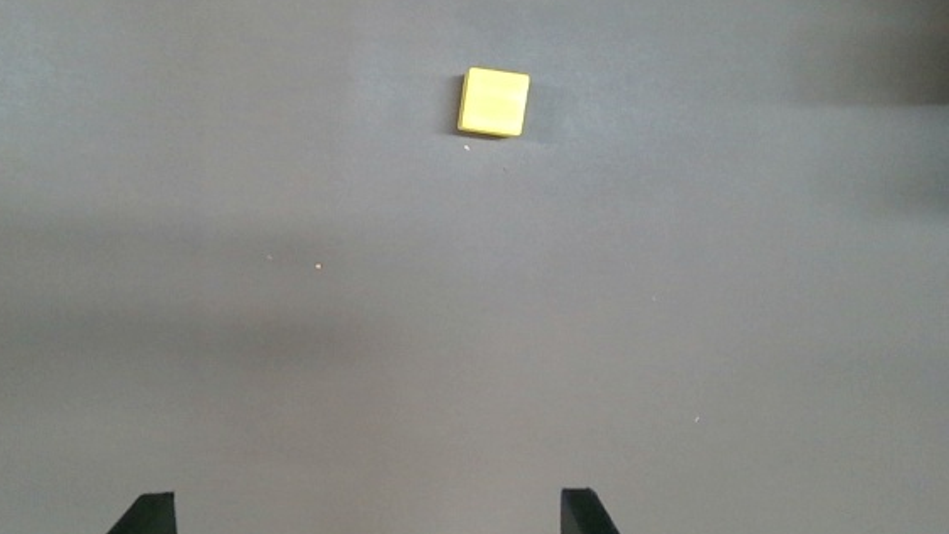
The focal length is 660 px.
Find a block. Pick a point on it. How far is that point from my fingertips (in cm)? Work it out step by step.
Where the fingertips would meet: pixel (369, 502), depth ≈ 16.4 cm
Block: pixel (493, 103), depth ≈ 53.6 cm
Ahead = object depth - fingertip depth = 53.6 - 16.4 = 37.2 cm
Right of the fingertips ≈ 7.7 cm
Down from the fingertips ≈ -19.1 cm
Straight-line distance = √(ahead² + right² + down²) = √(37.2² + 7.7² + (-19.1)²) = 42.5 cm
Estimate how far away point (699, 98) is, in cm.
57.8
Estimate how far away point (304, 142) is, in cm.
58.5
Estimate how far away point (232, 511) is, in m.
0.64
